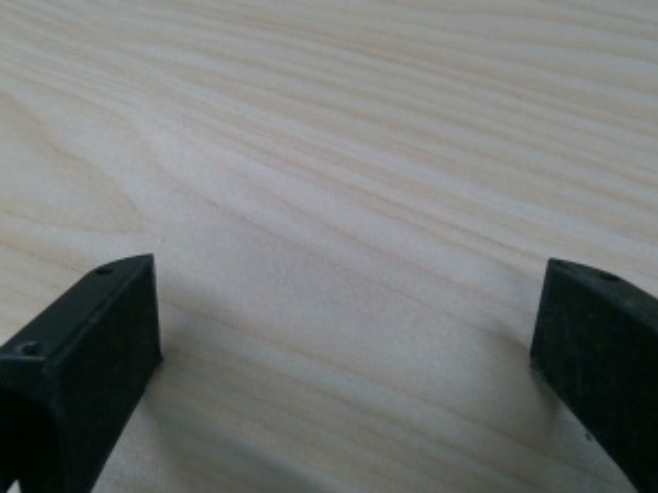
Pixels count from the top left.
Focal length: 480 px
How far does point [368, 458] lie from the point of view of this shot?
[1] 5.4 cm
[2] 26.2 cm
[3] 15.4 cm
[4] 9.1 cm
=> 4
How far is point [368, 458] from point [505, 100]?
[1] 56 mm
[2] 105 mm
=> 2
